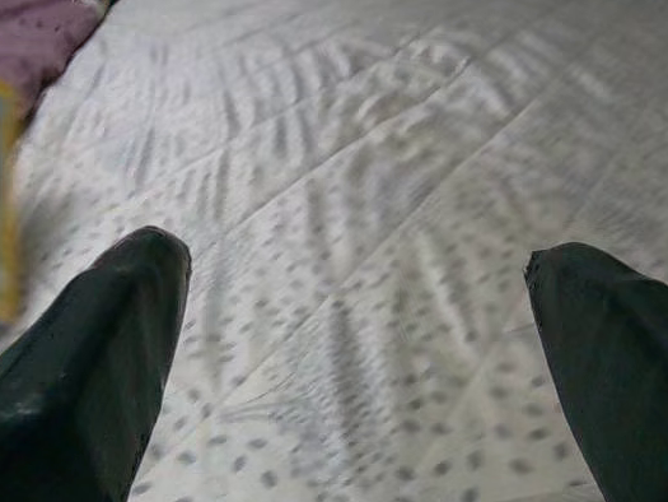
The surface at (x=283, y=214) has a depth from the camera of 39 centimeters.
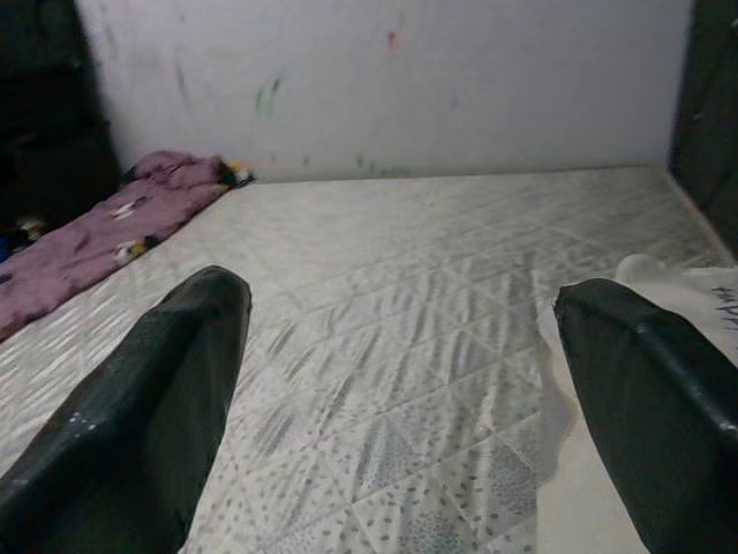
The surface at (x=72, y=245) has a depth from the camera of 128 centimeters.
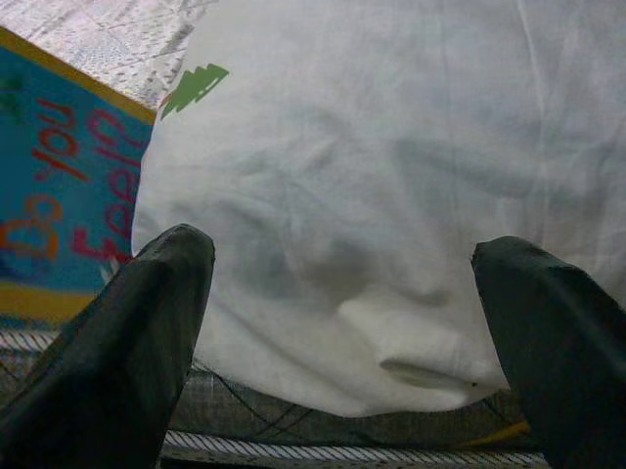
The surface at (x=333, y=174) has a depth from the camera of 16 centimeters.
